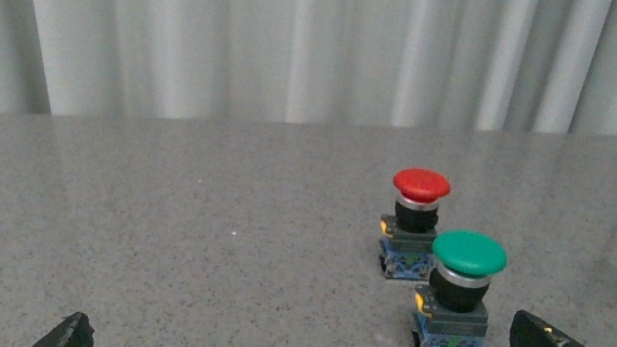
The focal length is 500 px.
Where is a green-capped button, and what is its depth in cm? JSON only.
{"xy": [469, 252], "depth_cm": 26.8}
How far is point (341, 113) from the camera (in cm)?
68.9
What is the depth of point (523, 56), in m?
0.650
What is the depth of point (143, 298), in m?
0.346
